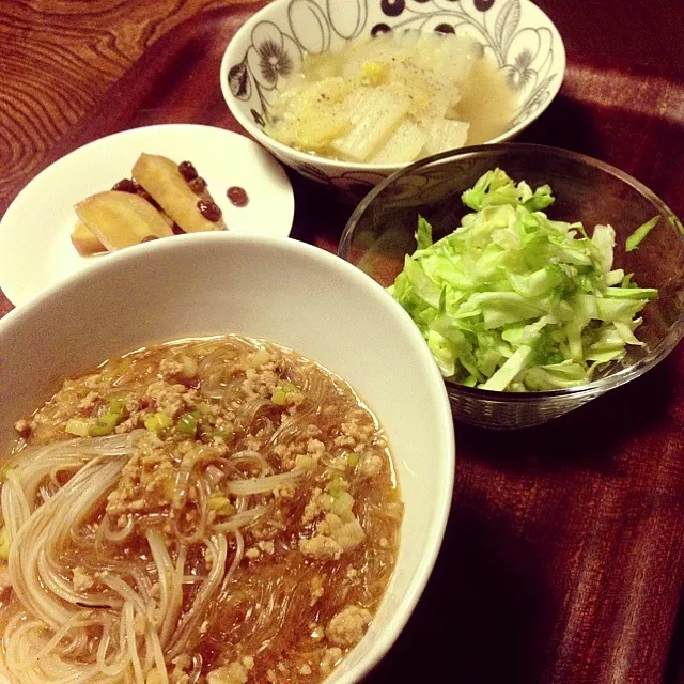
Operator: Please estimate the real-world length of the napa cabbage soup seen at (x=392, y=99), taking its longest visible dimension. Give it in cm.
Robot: 11.6
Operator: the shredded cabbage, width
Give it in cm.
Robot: 9.9
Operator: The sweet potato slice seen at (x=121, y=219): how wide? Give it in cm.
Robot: 2.6
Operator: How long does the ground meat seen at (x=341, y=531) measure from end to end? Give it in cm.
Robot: 1.5
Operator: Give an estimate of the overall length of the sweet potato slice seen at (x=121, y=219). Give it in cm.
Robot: 4.5
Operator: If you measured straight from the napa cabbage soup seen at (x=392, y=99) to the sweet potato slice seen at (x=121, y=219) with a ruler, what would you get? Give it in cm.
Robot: 13.9
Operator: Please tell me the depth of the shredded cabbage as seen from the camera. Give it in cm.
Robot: 40.5
